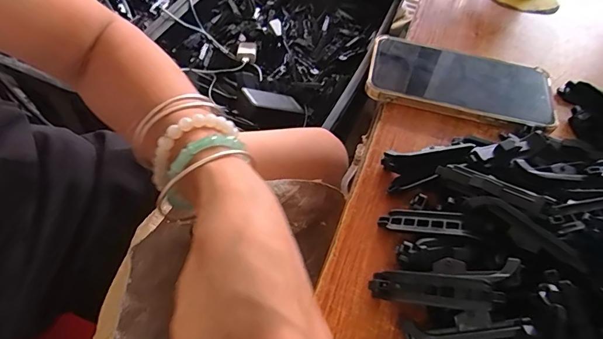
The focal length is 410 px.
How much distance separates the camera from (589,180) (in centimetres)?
28.5

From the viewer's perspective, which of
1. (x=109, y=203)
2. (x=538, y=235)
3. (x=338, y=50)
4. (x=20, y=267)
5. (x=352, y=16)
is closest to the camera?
(x=538, y=235)

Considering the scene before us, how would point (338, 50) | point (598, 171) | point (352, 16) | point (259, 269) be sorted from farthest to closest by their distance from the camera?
point (352, 16), point (338, 50), point (598, 171), point (259, 269)

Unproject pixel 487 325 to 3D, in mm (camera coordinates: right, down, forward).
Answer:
(106, 89, 233)

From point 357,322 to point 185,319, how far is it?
12.2 centimetres

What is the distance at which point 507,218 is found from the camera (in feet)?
0.853

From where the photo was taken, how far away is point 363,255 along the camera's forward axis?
281 mm

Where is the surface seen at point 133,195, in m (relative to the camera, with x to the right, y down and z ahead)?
(-0.158, 0.025, 0.383)

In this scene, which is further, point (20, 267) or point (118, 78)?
point (20, 267)

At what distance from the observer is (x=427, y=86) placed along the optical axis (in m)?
0.367

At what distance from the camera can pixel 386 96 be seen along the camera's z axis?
0.360 m

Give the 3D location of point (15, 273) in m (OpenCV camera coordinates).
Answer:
(-0.229, 0.083, 0.325)

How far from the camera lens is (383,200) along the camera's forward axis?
1.012 feet

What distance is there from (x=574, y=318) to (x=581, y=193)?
92 mm

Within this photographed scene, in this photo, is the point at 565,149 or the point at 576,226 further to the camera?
the point at 565,149

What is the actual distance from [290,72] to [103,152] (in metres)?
0.546

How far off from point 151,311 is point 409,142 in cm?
25.6

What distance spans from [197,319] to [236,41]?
0.821m

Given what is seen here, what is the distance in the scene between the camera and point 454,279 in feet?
0.800

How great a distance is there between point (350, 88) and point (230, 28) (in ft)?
1.108

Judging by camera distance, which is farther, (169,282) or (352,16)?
(352,16)

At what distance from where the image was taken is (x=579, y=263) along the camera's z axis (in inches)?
9.51

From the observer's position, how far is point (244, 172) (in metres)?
0.214
